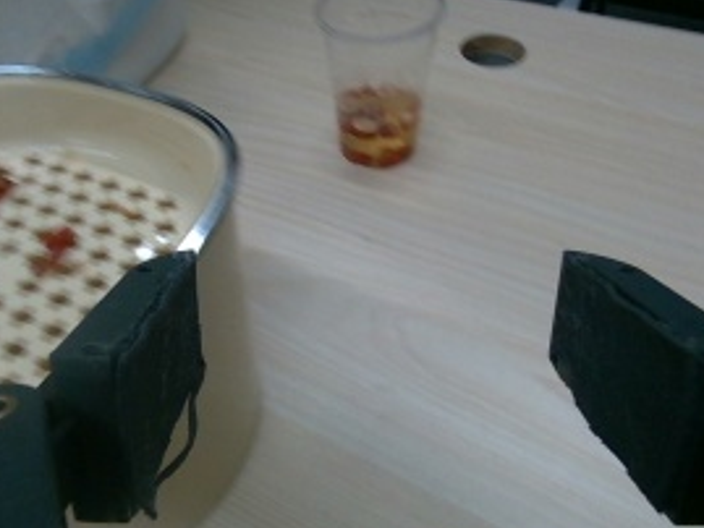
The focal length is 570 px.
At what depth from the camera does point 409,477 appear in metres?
0.236

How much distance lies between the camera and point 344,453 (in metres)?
0.242

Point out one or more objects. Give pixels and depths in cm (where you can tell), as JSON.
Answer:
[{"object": "clear cup", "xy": [378, 64]}, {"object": "cream bowl", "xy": [218, 181], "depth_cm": 16.1}]

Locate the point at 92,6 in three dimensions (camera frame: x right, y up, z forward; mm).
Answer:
(-155, 154, 327)

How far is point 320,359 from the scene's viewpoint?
270 millimetres

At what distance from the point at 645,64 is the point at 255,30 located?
11.92 inches

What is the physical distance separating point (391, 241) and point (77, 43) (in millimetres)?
229

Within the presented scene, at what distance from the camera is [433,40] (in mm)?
294

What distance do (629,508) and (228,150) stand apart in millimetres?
203

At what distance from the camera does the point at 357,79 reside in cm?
30.0

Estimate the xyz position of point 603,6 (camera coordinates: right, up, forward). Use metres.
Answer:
(0.455, 0.469, 1.035)

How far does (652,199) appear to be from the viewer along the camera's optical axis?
0.332 m

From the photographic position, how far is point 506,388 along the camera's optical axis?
26.0 centimetres

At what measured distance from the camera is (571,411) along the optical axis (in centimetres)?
25.2

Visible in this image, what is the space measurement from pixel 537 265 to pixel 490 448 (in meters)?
0.105

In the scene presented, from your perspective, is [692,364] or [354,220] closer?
[692,364]

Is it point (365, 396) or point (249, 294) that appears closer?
point (365, 396)

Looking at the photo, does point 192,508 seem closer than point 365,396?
Yes
